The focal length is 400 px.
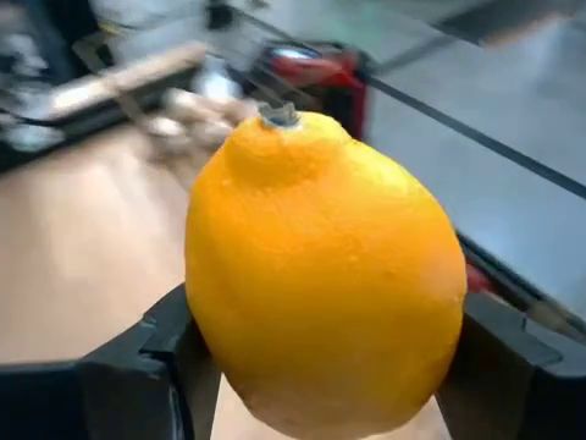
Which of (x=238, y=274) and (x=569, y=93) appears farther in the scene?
(x=569, y=93)

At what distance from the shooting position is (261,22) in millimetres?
2911

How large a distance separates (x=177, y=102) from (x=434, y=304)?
0.55 meters

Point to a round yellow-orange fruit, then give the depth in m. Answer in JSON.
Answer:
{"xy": [321, 275], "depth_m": 0.067}

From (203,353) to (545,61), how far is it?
2.74 m

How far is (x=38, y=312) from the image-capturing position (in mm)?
391

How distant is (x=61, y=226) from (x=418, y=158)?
1573mm

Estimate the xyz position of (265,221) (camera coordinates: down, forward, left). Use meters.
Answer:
(0.000, 0.070, 0.005)

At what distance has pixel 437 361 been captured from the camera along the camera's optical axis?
7.6 centimetres

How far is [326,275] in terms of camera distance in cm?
6.7

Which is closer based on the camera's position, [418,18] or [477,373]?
[477,373]

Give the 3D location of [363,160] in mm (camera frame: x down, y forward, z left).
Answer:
(-11, 75, -13)

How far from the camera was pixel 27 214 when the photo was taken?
48.7cm

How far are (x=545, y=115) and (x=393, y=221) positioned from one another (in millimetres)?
2247

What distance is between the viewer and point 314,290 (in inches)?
2.63

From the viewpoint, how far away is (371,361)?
0.230 ft

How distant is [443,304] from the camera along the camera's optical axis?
73 millimetres
